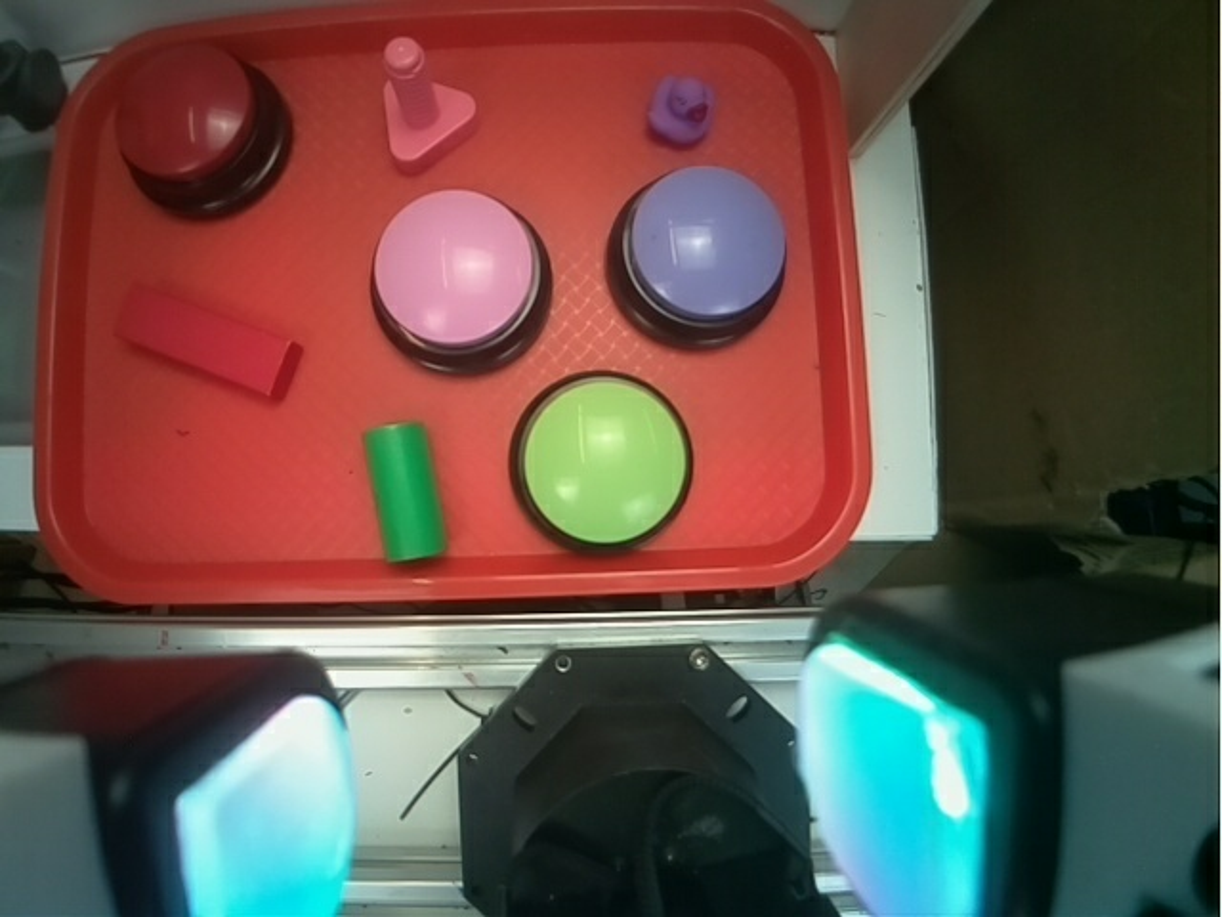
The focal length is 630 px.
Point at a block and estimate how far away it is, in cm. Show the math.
Pixel: (209, 342)
Edge pixels: (196, 372), (219, 315)
Apparent size = √((219 − 196)² + (372 − 315)²) = 61 px
Actual size ≈ 2.9 cm
Distance from the camera = focal length × actual size ÷ apparent size = 630 × 2.9 ÷ 61 = 30.0 cm
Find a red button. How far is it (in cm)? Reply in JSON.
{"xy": [197, 119], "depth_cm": 28.0}
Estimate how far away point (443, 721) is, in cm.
29.6
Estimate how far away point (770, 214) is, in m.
0.286
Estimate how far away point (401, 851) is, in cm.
29.2
